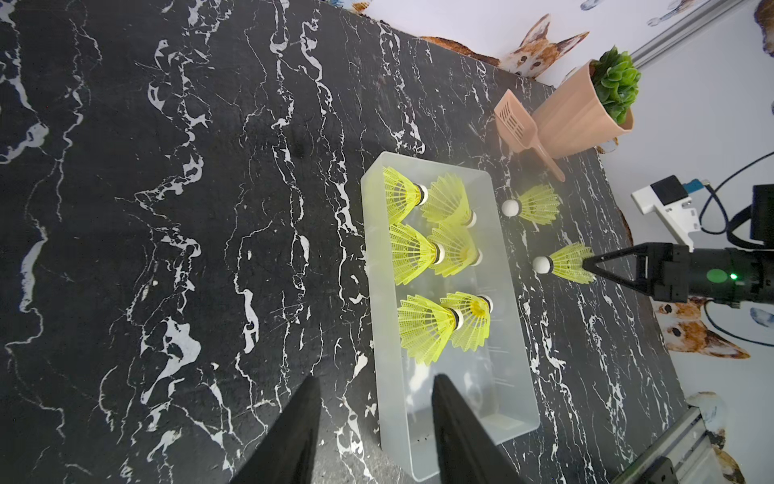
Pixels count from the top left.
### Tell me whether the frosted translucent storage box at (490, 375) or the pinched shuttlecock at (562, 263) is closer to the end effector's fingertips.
The frosted translucent storage box is closer.

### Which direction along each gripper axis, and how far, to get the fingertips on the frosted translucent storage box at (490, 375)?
Go 14.5 cm to the right, 22.0 cm down and 17.3 cm forward.

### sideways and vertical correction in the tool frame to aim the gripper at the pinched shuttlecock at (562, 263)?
Aligning the claw with the pinched shuttlecock at (562, 263) in the end effector's frame takes 29.1 cm to the right and 13.9 cm down.

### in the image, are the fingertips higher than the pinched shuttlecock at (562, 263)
No.

